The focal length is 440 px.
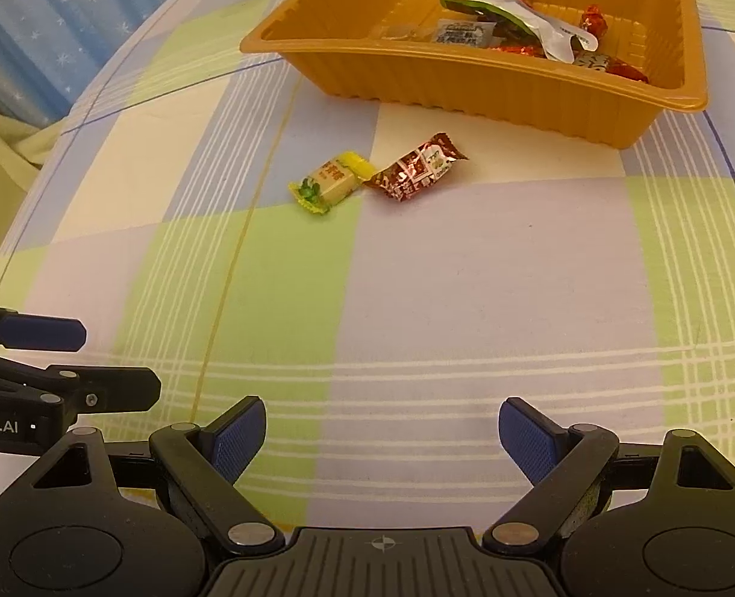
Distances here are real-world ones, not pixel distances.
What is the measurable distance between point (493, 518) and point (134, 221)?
30.4 centimetres

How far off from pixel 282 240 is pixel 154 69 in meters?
0.36

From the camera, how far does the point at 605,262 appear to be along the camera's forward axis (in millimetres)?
190

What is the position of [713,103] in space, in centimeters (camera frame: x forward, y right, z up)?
(21.2, 22.9, 13.0)

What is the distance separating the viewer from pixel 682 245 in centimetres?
18.1

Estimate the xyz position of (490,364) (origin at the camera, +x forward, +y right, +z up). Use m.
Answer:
(0.185, 0.052, -0.028)

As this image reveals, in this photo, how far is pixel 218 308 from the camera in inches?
9.47

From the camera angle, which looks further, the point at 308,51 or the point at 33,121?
the point at 33,121

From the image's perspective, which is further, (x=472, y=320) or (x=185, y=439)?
(x=472, y=320)

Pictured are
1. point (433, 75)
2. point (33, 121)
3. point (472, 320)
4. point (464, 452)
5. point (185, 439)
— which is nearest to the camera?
point (185, 439)

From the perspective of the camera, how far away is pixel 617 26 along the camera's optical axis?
26.3 centimetres

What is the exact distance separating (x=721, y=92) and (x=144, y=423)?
42.2 centimetres

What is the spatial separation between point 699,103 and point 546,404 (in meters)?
0.15

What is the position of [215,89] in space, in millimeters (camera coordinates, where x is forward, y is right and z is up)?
(362, -139, 189)

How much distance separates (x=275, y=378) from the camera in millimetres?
211

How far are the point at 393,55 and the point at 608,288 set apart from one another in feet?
0.51

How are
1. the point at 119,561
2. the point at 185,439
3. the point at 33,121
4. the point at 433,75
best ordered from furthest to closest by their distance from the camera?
the point at 33,121, the point at 433,75, the point at 185,439, the point at 119,561

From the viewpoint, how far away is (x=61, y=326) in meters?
0.21

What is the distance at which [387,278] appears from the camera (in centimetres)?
21.9

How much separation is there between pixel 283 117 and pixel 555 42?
0.649ft

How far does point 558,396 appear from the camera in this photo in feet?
0.56

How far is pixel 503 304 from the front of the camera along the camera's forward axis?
0.20 meters

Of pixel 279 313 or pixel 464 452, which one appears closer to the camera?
pixel 464 452
